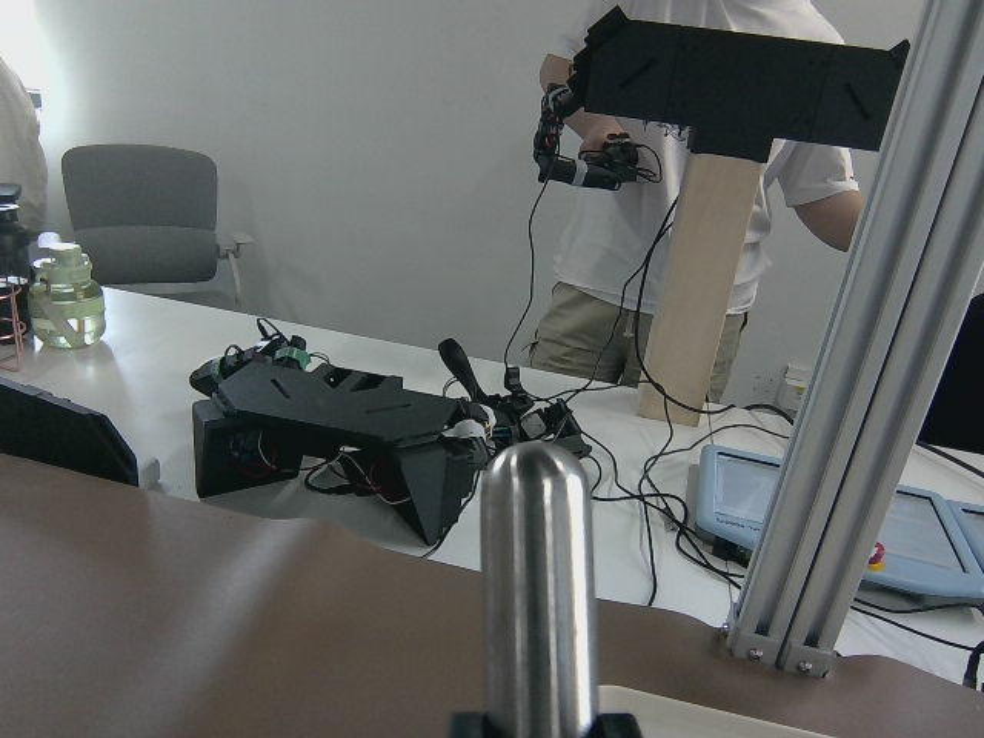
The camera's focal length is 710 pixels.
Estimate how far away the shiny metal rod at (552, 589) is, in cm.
13.1
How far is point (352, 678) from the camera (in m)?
0.44
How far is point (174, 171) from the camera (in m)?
2.21
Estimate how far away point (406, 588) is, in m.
0.53
